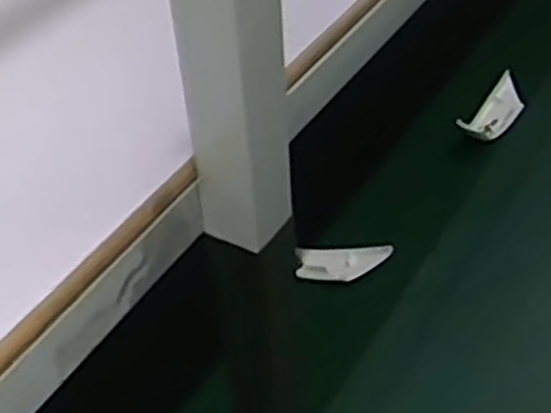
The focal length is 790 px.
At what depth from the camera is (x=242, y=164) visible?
0.429m

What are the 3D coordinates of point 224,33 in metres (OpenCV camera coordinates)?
(-0.025, -0.083, 0.376)

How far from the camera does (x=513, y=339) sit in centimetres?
100.8

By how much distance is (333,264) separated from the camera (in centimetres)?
101.7

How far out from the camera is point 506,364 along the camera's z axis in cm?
102.0

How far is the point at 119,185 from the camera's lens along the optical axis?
47.2 centimetres

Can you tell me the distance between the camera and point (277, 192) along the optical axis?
0.457 m

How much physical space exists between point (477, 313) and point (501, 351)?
5.2cm

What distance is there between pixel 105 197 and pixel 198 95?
0.322 feet

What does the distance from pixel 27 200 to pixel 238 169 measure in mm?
143

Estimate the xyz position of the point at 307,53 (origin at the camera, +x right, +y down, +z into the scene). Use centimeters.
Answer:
(2.2, -10.6, 55.1)

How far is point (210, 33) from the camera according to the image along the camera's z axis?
0.381 m

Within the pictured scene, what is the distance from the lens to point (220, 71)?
0.394 metres

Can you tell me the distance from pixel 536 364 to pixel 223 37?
0.779m

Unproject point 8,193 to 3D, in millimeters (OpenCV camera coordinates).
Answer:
(-168, -8, 483)

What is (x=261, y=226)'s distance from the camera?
18.02 inches
